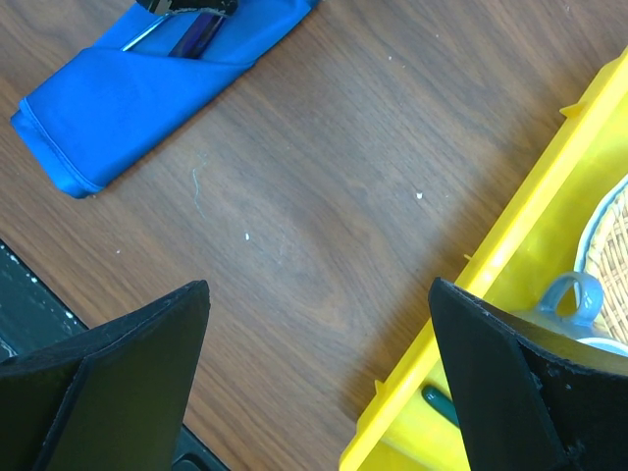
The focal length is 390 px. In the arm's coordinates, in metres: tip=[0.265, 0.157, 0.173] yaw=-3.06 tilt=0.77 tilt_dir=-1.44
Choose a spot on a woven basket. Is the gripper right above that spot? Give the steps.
Woven basket: pixel (606, 252)
Spot straight below the gripper: (329, 241)
Gap right in the picture ≈ 0.189 m
Gap up in the picture ≈ -0.001 m
Picture right, in the arm's axes = (cos(yaw), sin(yaw)) = (cos(-3.06), sin(-3.06)) = (-0.997, -0.082)
Picture up, in the arm's axes = (-sin(yaw), cos(yaw)) = (0.082, -0.997)
Move = gap right × picture right + gap up × picture up = 0.189 × (-0.997, -0.082) + (-0.001) × (0.082, -0.997) = (-0.189, -0.015) m
New position = tip + move = (0.265, 0.157) + (-0.189, -0.015) = (0.076, 0.142) m
Distance to move = √((-0.189)² + (-0.015)²) = 0.190 m
Lined up (within 0.02 m)? 0.190 ≥ 0.02, so no
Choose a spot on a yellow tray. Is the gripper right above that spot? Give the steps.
Yellow tray: pixel (542, 206)
Spot straight below the gripper: (329, 241)
Gap right in the picture ≈ 0.132 m
Gap up in the picture ≈ 0.029 m
Picture right, in the arm's axes = (cos(yaw), sin(yaw)) = (cos(-3.06), sin(-3.06)) = (-0.997, -0.082)
Picture up, in the arm's axes = (-sin(yaw), cos(yaw)) = (0.082, -0.997)
Move = gap right × picture right + gap up × picture up = 0.132 × (-0.997, -0.082) + 0.029 × (0.082, -0.997) = (-0.129, -0.040) m
New position = tip + move = (0.265, 0.157) + (-0.129, -0.040) = (0.136, 0.117) m
Distance to move = √((-0.129)² + (-0.040)²) = 0.135 m
Lined up (within 0.02 m)? 0.135 ≥ 0.02, so no
